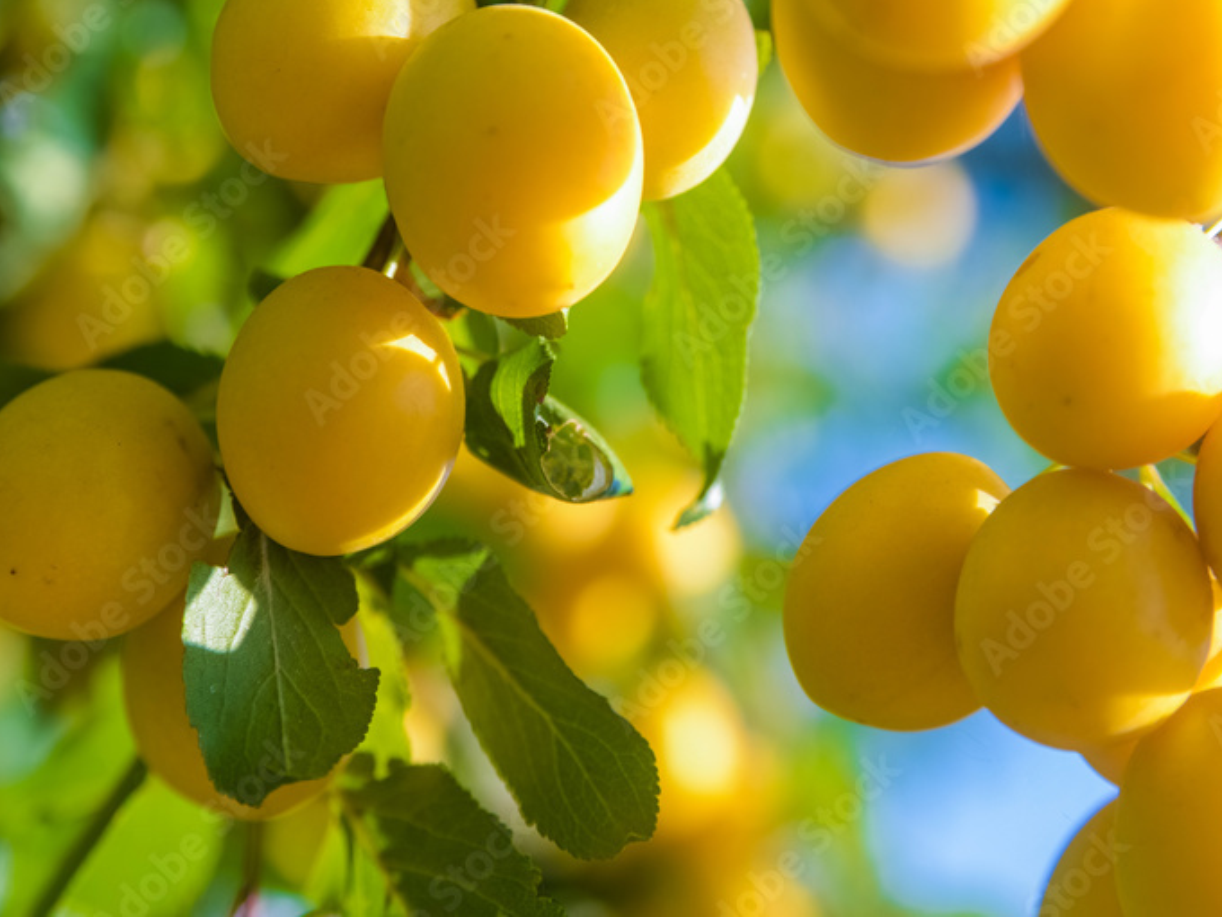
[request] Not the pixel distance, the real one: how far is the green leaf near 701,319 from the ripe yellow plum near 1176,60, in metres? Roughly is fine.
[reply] 0.08 m.
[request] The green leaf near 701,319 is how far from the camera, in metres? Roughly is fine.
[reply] 0.25 m.
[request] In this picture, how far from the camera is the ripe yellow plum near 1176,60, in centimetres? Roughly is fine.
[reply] 19 cm.
